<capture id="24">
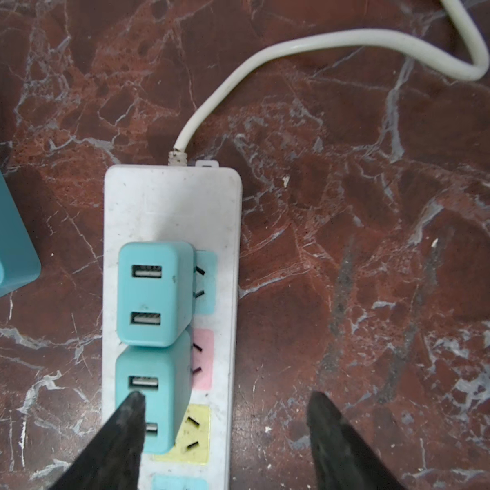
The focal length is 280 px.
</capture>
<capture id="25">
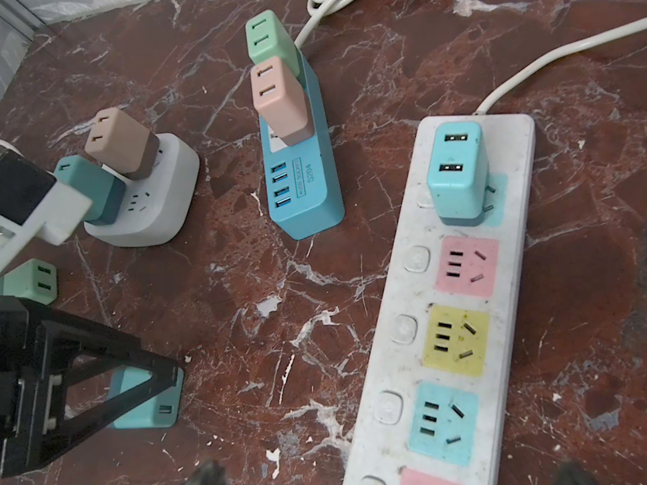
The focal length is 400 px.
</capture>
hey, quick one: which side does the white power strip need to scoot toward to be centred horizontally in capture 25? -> left
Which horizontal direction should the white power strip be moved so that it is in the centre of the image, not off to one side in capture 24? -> right
